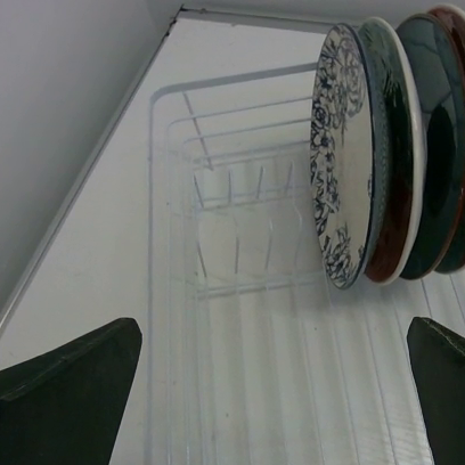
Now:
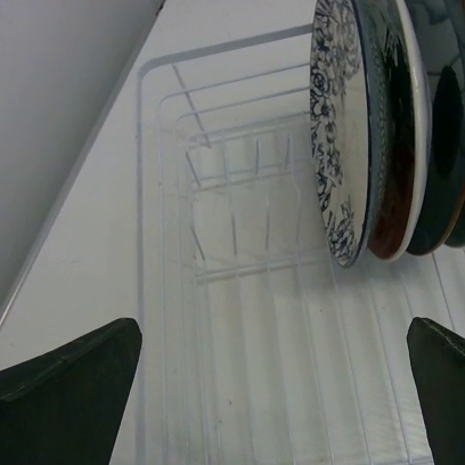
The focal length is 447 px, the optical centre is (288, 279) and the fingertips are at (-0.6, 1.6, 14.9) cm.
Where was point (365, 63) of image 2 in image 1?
[371, 107]
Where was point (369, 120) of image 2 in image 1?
[374, 157]
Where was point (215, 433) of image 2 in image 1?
[213, 445]
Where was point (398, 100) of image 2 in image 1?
[396, 139]
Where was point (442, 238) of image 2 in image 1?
[433, 265]
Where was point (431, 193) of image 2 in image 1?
[424, 223]
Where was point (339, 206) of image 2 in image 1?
[335, 231]
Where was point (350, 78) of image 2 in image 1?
[352, 115]
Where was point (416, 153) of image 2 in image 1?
[413, 187]
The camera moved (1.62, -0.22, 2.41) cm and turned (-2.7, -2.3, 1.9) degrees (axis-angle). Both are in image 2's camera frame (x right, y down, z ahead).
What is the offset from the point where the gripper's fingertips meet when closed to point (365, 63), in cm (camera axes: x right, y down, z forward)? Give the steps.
Match in image 1: (371, 107)
Lens distortion: small
Corrected for the turn = (371, 107) rotated by (2.7, 2.3, -1.9) degrees = (385, 78)
Parallax in x = 385 − 365 = 20 px
Pixels from centre = 385 − 288 = 97 px
Depth = (focal length × move right − pixels from centre × move ahead) ÷ parallax = (447 × 1.62 − 97 × 2.41) ÷ 20 = (724.14 − 233.77) ÷ 20 = 490.37 ÷ 20 = 24.5 cm
Right of the camera = (x − centre x) × depth ÷ focal length = (365 − 288) × 24.5 ÷ 447 = 4.2 cm
Down from the camera = (y − centre y) × depth ÷ focal length = (63 − 279) × 24.5 ÷ 447 = -11.8 cm
From the fingertips = (right, down, depth) − fingertips = (4.2, -11.8, 24.5) − (-0.6, 1.6, 14.9) = (4.8, -13.4, 9.6) cm
Between the fingers? no
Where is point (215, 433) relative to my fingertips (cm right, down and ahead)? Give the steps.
Match in image 1: (213, 445)
Lens distortion: small
Corrected for the turn = (213, 445) rotated by (2.7, 2.3, -1.9) degrees = (237, 423)
Parallax in x = 237 − 215 = 22 px
Pixels from centre = 237 − 288 = -51 px
Depth = (focal length × move right − pixels from centre × move ahead) ÷ parallax = (447 × 1.62 − (-51) × 2.41) ÷ 22 = (724.14 − (-122.91)) ÷ 22 = 847.05 ÷ 22 = 38.5 cm
Right of the camera = (x − centre x) × depth ÷ focal length = (215 − 288) × 38.5 ÷ 447 = -6.3 cm
Down from the camera = (y − centre y) × depth ÷ focal length = (433 − 279) × 38.5 ÷ 447 = 13.3 cm
From the fingertips = (right, down, depth) − fingertips = (-6.3, 13.3, 38.5) − (-0.6, 1.6, 14.9) = (-5.7, 11.7, 23.6) cm
Between the fingers? no
